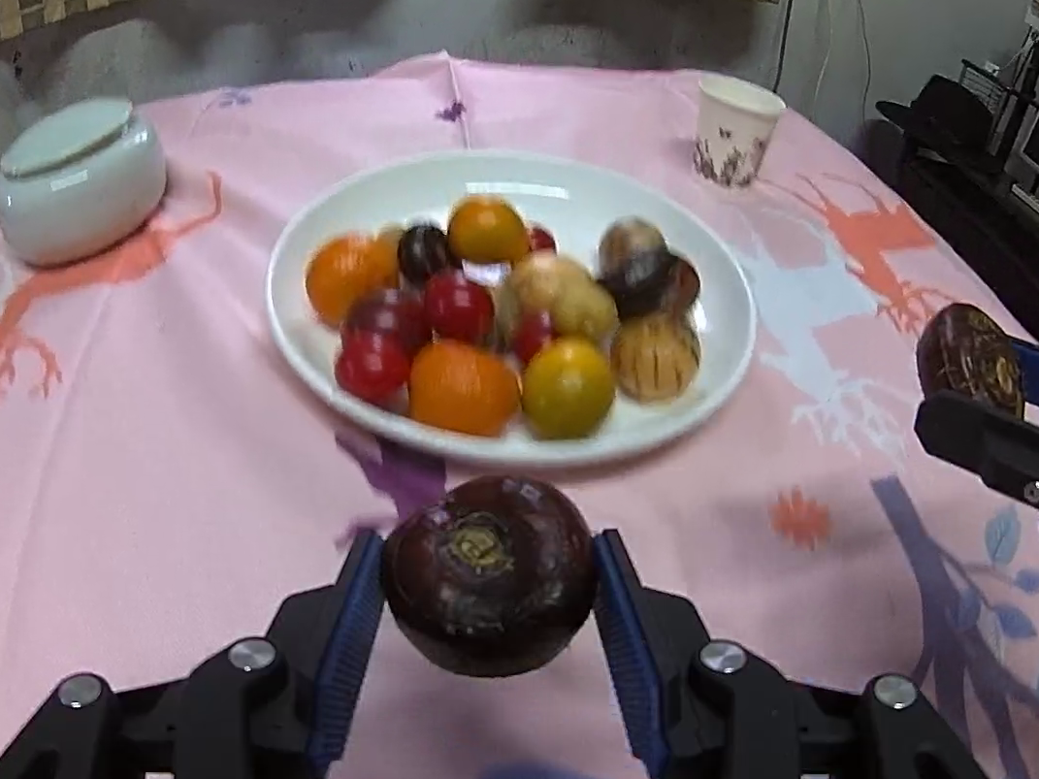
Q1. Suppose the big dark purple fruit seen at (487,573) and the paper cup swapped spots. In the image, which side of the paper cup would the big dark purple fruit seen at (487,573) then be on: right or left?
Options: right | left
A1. right

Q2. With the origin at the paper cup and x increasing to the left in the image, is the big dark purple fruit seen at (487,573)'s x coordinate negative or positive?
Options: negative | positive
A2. positive

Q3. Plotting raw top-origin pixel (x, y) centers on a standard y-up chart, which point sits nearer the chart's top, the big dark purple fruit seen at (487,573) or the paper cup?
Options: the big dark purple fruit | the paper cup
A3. the big dark purple fruit

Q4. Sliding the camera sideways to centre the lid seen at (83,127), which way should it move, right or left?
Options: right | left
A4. left

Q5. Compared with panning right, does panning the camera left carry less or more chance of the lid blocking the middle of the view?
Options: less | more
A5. more

